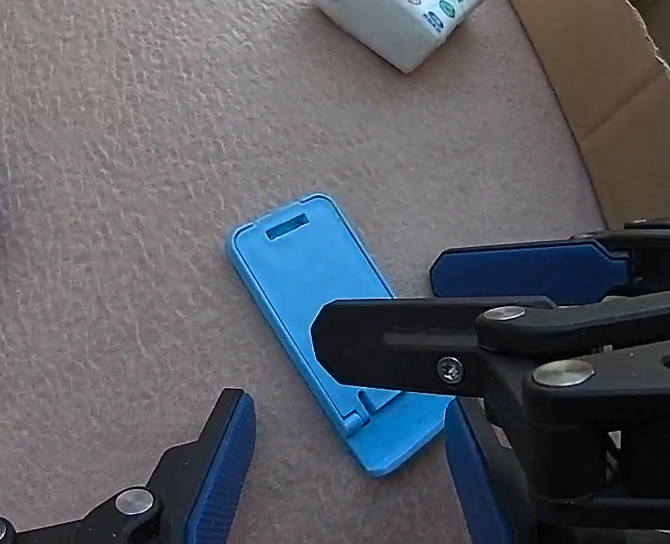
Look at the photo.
I'm trying to tell which is farther from the camera, point <464, 450> or point <123, 539>.
Point <464, 450>
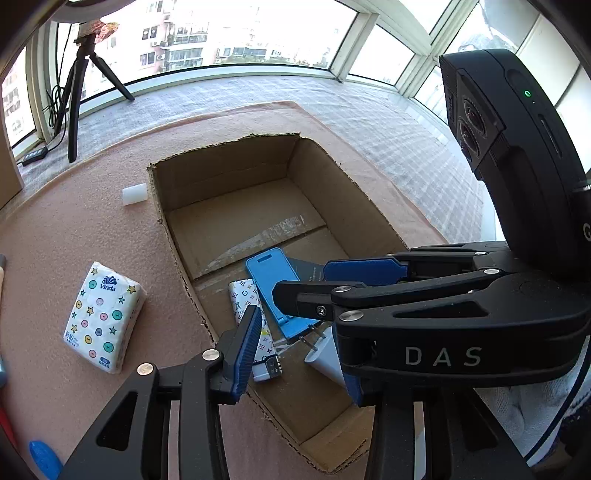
I'm trying to tell which is farther from the camera, point <423, 220> or point <360, 104>.
Point <360, 104>
